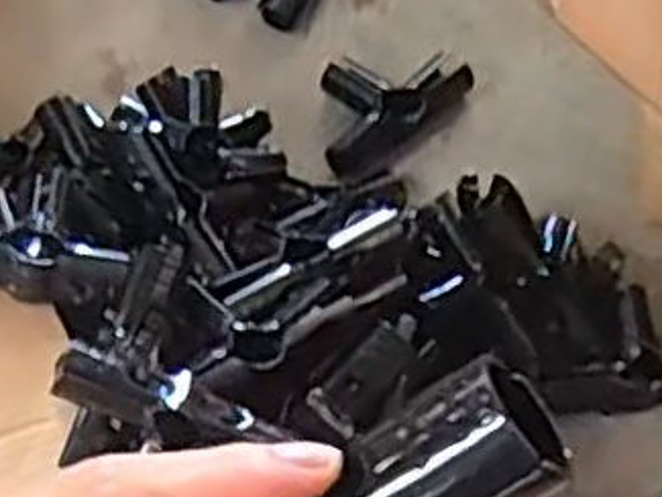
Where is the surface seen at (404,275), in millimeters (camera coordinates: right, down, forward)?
(47, 18, 802)

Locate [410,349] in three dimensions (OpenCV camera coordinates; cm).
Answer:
(4.8, 6.1, 75.8)

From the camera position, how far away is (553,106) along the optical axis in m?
0.98

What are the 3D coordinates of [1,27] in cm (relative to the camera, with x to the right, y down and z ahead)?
(-27.2, -18.2, 101.9)

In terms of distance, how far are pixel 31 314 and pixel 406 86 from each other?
0.37 meters

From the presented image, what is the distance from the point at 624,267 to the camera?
34.91 inches

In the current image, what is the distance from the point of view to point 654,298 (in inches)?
34.99

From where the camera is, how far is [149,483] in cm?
23.5

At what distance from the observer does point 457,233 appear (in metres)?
0.84

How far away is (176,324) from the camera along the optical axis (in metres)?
0.70

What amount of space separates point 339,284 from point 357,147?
219 mm

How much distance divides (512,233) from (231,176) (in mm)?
198

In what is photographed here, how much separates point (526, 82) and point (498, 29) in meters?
0.10

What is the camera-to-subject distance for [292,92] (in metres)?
1.01

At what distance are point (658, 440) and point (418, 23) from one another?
0.42 metres

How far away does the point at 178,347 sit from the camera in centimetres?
69.6

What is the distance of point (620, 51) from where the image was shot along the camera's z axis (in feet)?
2.65

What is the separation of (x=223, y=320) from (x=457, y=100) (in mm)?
360
